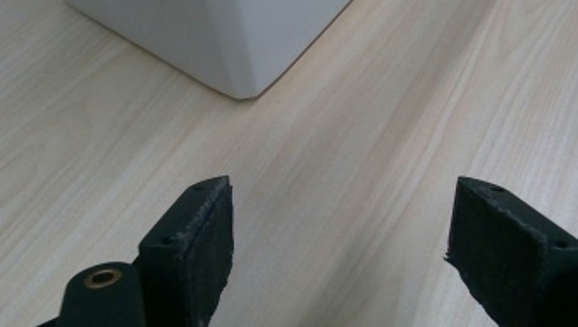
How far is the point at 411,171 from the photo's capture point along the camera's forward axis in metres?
0.178

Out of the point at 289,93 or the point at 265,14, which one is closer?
the point at 265,14

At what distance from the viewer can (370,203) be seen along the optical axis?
0.171 m

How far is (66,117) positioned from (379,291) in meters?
0.181

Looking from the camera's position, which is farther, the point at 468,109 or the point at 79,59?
the point at 79,59

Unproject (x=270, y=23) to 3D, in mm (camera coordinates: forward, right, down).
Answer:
(163, -7, -60)

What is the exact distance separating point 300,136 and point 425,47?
92mm

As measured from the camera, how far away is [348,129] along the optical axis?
7.47 inches

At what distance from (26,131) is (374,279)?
19.0 cm

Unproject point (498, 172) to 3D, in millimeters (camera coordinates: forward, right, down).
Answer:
(174, 101, 5)

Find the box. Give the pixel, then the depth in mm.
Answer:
(229, 30), 148 mm

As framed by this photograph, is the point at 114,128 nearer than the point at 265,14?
No

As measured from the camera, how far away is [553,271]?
66 mm

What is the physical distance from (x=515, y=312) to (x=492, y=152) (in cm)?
12.5

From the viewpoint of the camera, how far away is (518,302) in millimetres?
72

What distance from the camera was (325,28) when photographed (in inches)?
8.67

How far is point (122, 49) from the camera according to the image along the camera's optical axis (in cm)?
22.3

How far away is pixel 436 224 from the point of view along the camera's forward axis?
0.165 metres
